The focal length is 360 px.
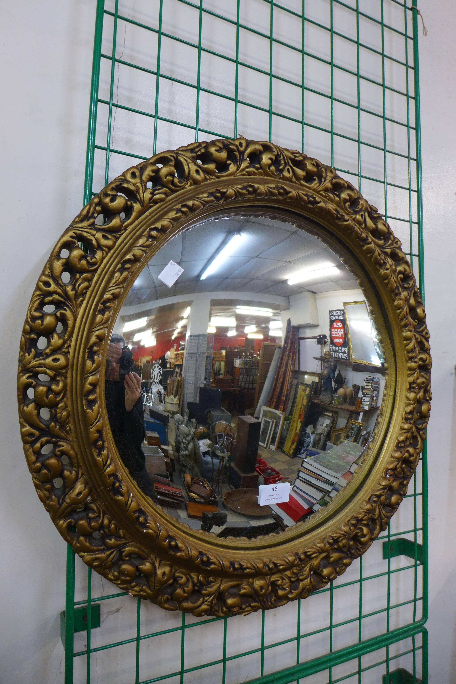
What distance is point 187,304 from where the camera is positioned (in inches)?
24.2

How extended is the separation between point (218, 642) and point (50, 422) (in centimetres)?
59

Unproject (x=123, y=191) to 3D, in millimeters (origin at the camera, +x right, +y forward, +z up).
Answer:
(-166, 572, 237)

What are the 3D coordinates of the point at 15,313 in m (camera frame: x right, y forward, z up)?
(-0.36, 0.61, 0.05)

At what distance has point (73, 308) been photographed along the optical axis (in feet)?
1.74

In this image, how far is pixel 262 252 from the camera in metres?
0.67

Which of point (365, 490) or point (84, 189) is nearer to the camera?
point (84, 189)

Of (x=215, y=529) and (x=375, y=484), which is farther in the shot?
(x=375, y=484)

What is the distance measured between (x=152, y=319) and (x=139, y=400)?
134 mm

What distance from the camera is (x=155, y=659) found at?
27.2 inches

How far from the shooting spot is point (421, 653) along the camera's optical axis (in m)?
0.95

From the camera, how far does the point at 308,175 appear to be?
71 centimetres

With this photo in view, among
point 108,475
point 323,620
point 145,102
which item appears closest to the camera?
point 108,475

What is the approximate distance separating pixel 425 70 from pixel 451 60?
0.12 metres

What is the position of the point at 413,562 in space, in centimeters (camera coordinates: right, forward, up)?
(48, 94, -57)

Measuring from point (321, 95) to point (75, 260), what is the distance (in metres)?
0.70

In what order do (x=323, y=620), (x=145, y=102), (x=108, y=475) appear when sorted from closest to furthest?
(x=108, y=475) → (x=145, y=102) → (x=323, y=620)

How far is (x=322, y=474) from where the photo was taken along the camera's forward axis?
0.71m

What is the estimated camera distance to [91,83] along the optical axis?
0.62 meters

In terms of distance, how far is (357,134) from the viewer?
2.99 feet

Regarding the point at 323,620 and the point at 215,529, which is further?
the point at 323,620

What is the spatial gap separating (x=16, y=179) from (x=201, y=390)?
47cm

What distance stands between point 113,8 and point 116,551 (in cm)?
94
